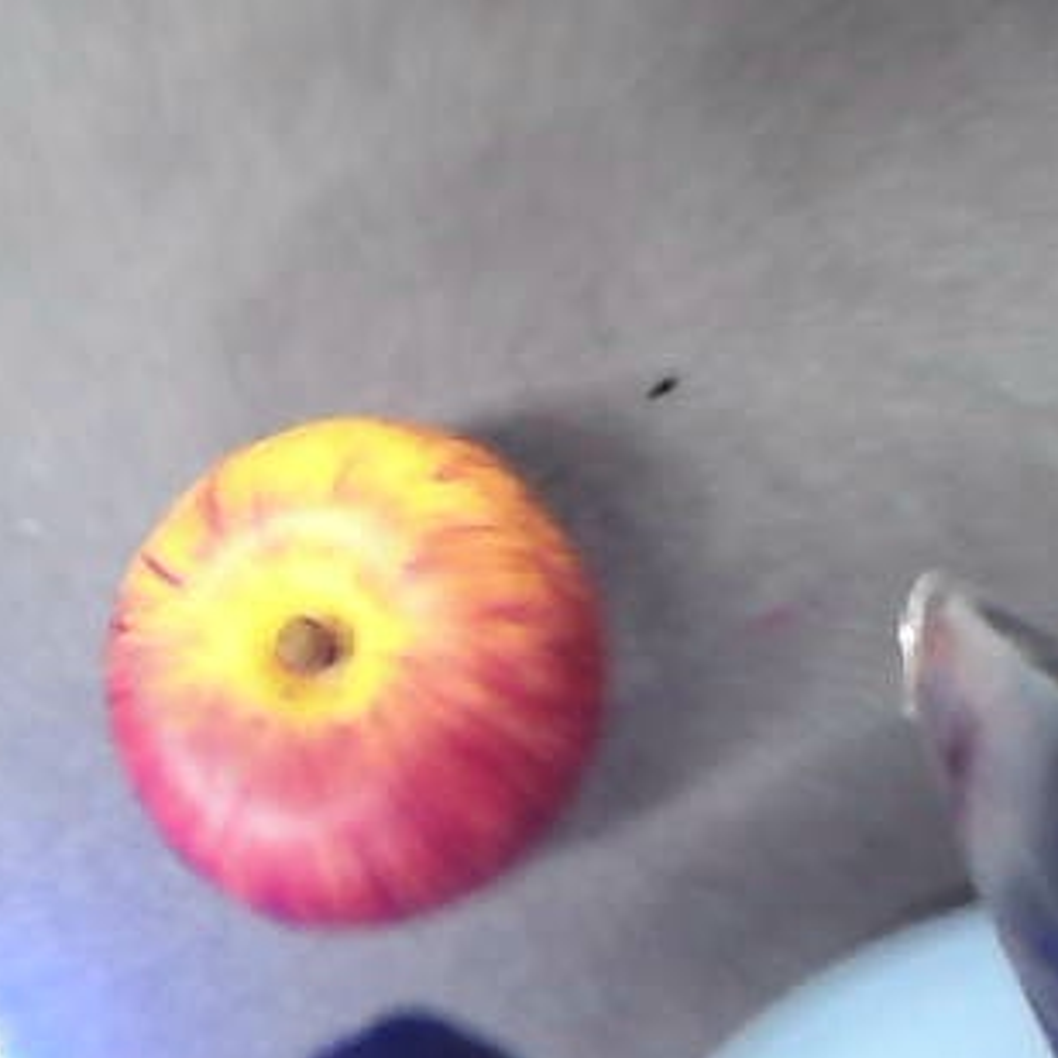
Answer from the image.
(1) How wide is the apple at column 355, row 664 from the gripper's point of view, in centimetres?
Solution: 6.6 centimetres
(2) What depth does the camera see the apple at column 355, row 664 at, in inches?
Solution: 7.9 inches
